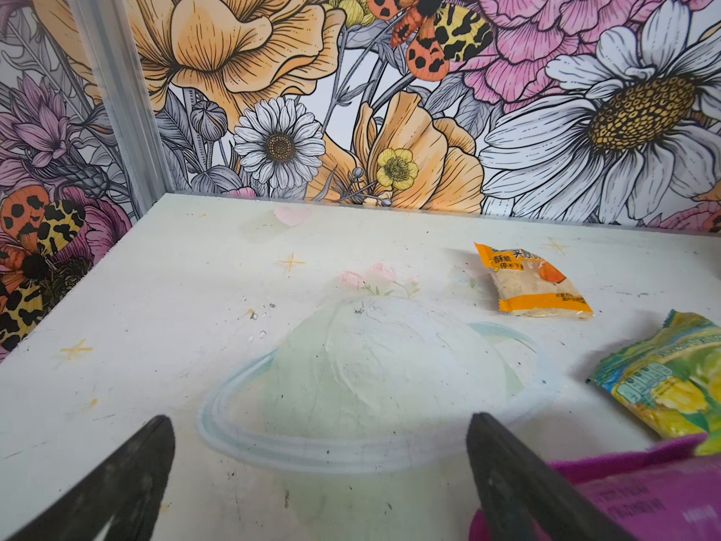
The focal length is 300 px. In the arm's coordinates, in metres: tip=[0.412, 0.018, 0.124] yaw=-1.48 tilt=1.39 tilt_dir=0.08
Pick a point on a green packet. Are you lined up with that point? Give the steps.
Green packet: pixel (663, 380)
Spot straight below the gripper: below the image
Gap right in the image ≈ 0.241 m
Gap up in the image ≈ 0.073 m
Image right, in the arm's axes = (cos(yaw), sin(yaw)) = (cos(-1.48), sin(-1.48)) = (0.091, -0.996)
Image up, in the arm's axes = (-sin(yaw), cos(yaw)) = (0.996, 0.091)
Move = gap right * image right + gap up * image up = 0.241 * (0.091, -0.996) + 0.073 * (0.996, 0.091) = (0.095, -0.233) m
Target = tip + move = (0.412, 0.018) + (0.095, -0.233) = (0.507, -0.215) m
Length of the move = sqrt(0.095^2 + (-0.233)^2) = 0.252 m
Lined up (within 0.02 m)? 0.252 >= 0.02, so no
